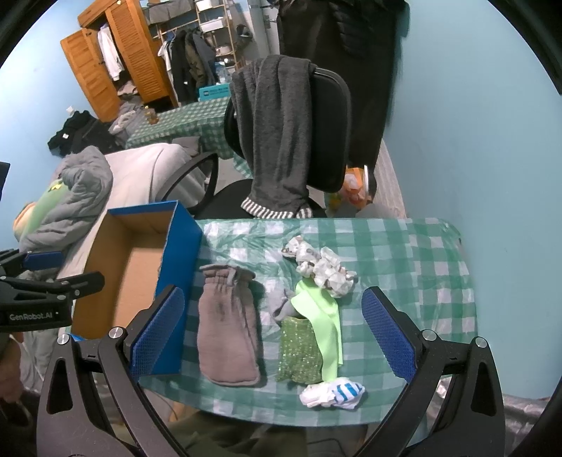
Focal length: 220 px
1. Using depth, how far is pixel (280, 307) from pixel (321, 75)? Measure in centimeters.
I'd say 54.5 cm.
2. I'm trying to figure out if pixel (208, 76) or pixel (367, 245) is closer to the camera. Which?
Pixel (367, 245) sits closer.
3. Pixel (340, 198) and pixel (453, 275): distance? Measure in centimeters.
69.3 cm or so.
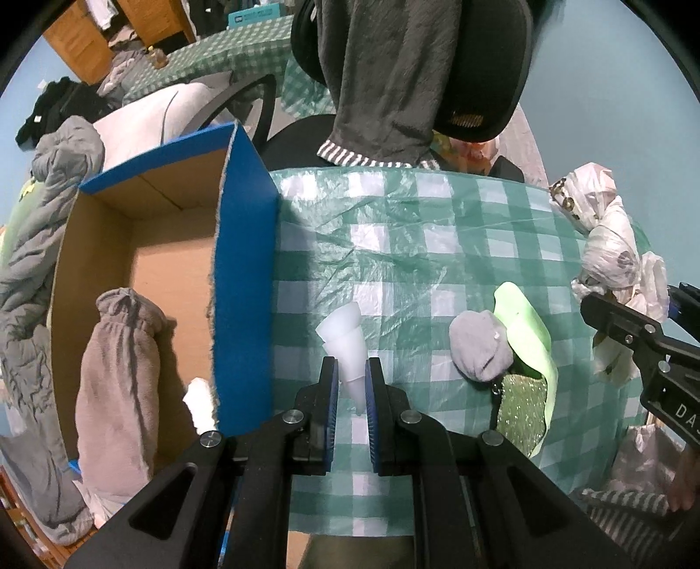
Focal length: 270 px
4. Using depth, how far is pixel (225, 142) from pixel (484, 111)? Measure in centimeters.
I'd say 41.6 cm.
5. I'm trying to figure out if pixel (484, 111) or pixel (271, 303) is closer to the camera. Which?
Pixel (271, 303) sits closer.
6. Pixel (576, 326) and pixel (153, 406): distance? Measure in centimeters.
43.8 cm or so.
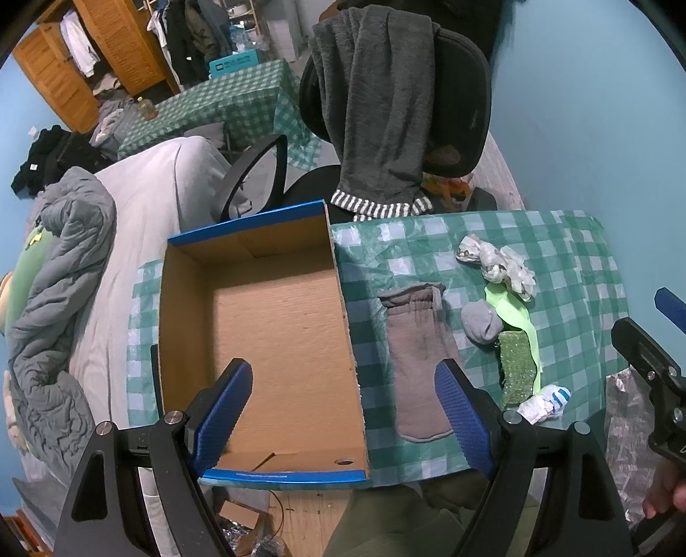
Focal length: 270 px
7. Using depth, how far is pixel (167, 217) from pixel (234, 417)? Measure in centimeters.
I'd say 96.2 cm.
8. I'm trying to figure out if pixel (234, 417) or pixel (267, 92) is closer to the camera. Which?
Pixel (234, 417) sits closer.
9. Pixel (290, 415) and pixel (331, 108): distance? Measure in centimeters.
63.5 cm or so.
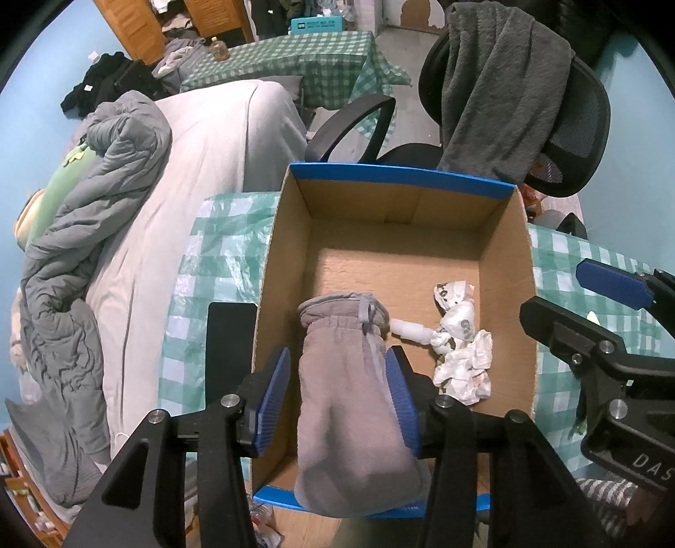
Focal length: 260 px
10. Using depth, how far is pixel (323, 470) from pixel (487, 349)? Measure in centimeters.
I'd say 20.0 cm.
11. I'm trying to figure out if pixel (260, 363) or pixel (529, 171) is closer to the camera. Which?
Pixel (260, 363) sits closer.
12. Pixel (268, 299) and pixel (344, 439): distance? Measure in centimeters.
13.0 cm or so.
